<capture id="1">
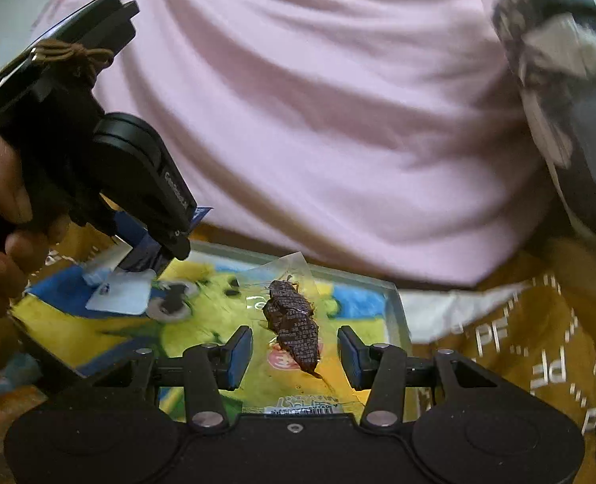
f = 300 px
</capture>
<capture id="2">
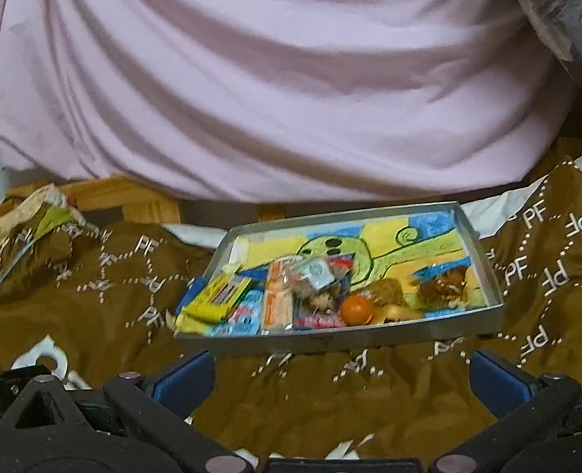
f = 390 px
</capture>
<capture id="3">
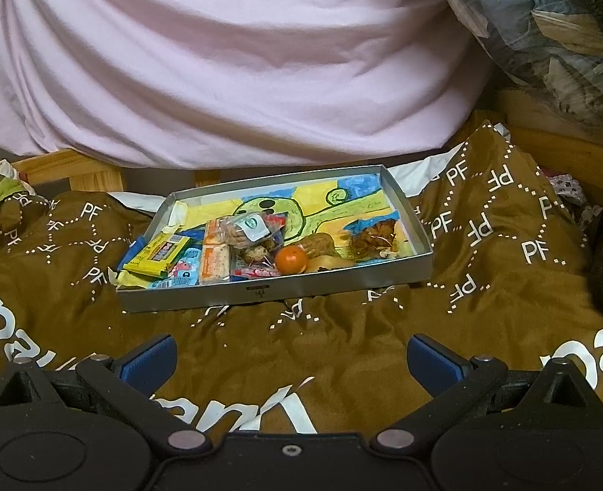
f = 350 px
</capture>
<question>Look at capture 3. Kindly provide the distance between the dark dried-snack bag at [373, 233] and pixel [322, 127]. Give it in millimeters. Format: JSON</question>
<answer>{"value_mm": 249}</answer>
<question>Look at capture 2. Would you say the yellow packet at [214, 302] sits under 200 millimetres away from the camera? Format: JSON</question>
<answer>{"value": false}</answer>
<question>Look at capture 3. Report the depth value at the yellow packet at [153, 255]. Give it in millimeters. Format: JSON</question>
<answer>{"value_mm": 417}</answer>
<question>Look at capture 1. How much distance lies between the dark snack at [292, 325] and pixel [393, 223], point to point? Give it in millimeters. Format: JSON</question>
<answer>{"value_mm": 278}</answer>
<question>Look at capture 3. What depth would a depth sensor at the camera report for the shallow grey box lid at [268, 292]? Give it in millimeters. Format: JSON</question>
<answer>{"value_mm": 363}</answer>
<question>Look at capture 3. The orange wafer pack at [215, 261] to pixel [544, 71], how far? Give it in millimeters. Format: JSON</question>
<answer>{"value_mm": 488}</answer>
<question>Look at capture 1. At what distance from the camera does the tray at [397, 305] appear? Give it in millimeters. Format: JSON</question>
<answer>{"value_mm": 314}</answer>
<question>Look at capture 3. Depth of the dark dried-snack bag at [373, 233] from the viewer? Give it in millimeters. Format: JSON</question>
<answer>{"value_mm": 399}</answer>
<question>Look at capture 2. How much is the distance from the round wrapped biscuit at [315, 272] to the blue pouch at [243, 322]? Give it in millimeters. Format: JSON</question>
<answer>{"value_mm": 101}</answer>
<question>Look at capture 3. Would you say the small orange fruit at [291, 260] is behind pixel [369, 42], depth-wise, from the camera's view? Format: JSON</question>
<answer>{"value": false}</answer>
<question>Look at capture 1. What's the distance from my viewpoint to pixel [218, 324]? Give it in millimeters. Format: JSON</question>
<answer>{"value_mm": 283}</answer>
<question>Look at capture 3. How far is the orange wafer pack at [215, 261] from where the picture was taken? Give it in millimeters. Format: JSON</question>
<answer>{"value_mm": 394}</answer>
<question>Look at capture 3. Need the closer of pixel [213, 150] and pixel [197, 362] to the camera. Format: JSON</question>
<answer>{"value": "pixel [197, 362]"}</answer>
